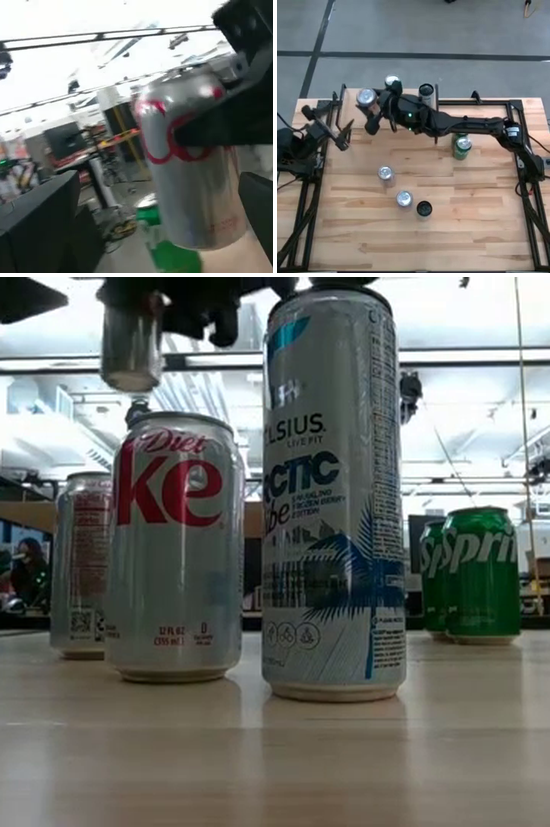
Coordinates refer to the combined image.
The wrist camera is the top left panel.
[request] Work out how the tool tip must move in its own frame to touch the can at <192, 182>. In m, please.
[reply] Right: 0.025 m, down: 0.025 m and forward: 0.043 m
